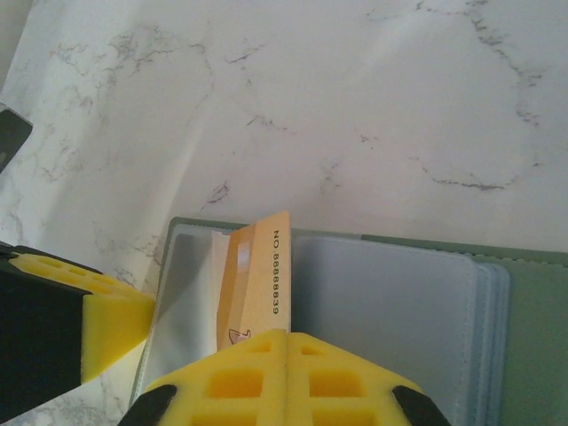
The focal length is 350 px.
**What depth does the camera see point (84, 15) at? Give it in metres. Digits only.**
0.327

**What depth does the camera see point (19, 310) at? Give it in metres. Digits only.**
0.123

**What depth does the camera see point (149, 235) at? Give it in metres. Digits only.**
0.189

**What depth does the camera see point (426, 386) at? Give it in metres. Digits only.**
0.091

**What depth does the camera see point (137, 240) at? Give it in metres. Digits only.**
0.194

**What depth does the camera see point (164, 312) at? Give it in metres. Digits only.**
0.156

